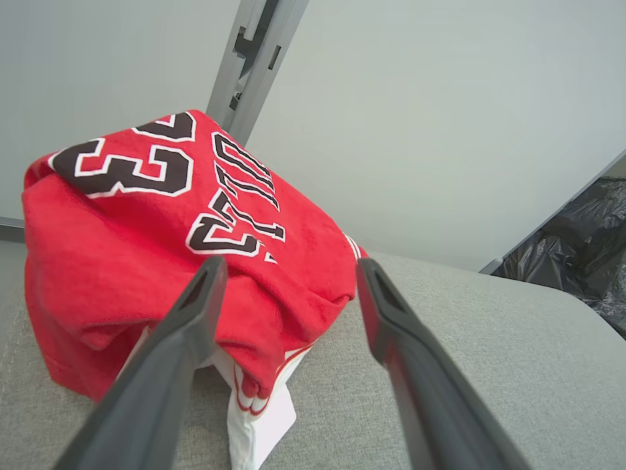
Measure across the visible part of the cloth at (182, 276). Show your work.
Real size ≈ 17.5 cm
Opposite edges: (25, 190), (310, 347)
Size in the image = √((310 − 25)² + (347 − 190)²) = 325 px
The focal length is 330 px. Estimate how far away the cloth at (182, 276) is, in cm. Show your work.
Distance from the camera = focal length × real size / size in the image = 330 × 17.5 / 325 = 17.8 cm
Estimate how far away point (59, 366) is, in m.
0.19
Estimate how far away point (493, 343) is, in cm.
39.9
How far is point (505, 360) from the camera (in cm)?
38.1
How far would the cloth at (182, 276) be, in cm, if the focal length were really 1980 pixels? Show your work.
Distance from the camera = focal length × real size / size in the image = 1980 × 17.5 / 325 = 106.6 cm
